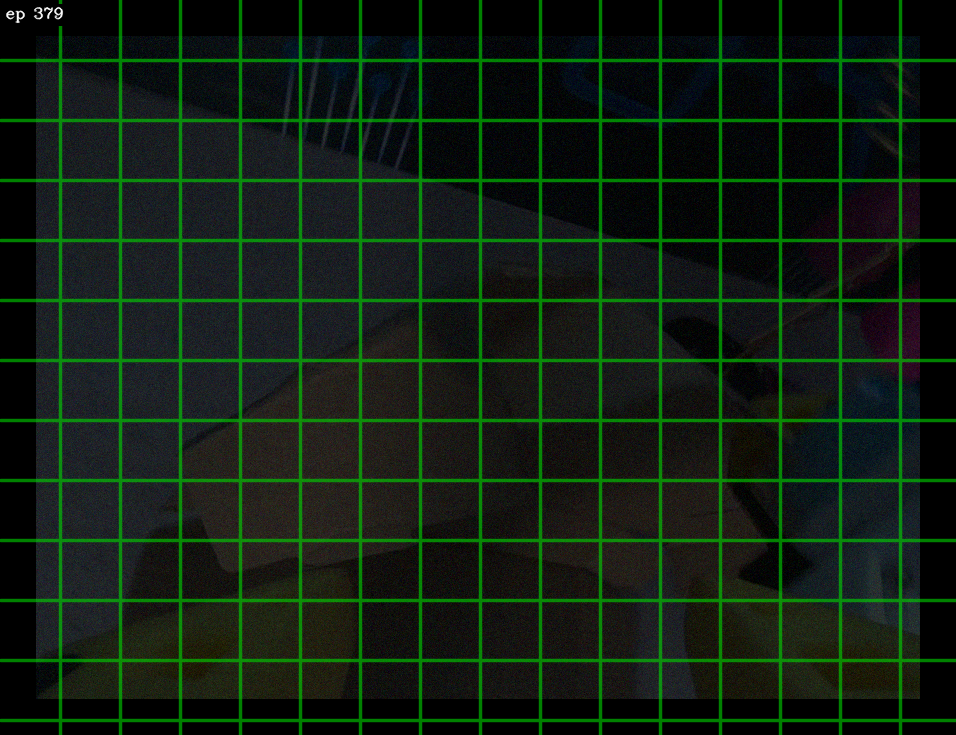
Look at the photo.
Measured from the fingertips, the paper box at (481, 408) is 4.7 cm away.
